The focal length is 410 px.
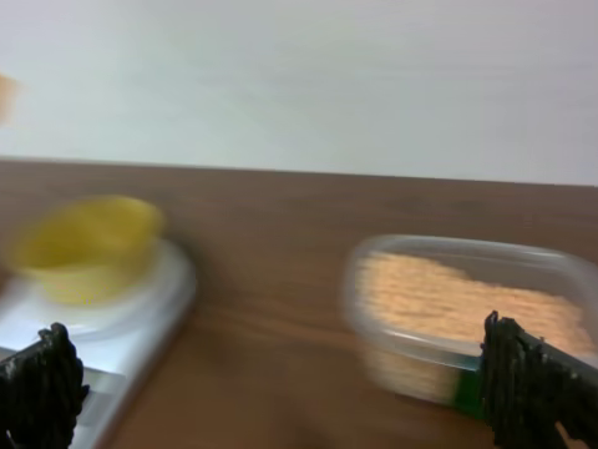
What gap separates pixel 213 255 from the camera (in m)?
0.44

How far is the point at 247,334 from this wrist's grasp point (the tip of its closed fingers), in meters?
0.25

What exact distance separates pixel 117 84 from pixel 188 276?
37.8 centimetres

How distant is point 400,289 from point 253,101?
0.40m

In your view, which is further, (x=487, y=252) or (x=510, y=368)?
(x=487, y=252)

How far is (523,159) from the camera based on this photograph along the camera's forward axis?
57.5 centimetres

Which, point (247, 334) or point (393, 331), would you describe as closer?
point (393, 331)

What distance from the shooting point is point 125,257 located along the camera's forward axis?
305 millimetres

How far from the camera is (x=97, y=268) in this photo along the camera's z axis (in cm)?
28.8

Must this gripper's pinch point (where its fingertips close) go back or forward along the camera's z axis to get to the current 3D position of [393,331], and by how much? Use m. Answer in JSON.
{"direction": "forward", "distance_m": 0.147}

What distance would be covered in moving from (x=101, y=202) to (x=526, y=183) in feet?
1.75

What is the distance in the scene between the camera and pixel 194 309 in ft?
1.20

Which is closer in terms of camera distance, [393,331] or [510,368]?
[510,368]

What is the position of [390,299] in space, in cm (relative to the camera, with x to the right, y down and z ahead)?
(6.0, 5.0, 27.1)

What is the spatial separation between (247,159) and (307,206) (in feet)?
0.53

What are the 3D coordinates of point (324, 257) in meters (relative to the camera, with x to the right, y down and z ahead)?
(0.026, 0.035, 0.430)

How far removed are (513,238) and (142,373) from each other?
1.298 feet

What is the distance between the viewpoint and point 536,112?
0.54 metres

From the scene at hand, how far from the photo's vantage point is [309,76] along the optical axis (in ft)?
1.83

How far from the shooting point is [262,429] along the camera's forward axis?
265 millimetres

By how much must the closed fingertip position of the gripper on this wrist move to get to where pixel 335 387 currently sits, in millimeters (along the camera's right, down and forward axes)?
(33, 82, 197)

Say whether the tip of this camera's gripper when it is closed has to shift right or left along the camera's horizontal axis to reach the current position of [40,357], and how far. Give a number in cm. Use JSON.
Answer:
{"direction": "left", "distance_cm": 4.6}

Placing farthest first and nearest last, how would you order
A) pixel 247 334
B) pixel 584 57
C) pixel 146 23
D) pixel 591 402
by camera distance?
pixel 146 23
pixel 584 57
pixel 247 334
pixel 591 402

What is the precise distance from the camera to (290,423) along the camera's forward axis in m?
0.27

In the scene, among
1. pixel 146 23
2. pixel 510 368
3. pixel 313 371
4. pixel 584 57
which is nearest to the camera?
pixel 510 368

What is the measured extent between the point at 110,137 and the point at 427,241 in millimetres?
561

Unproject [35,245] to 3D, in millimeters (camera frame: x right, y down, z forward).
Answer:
(-234, 18, 342)
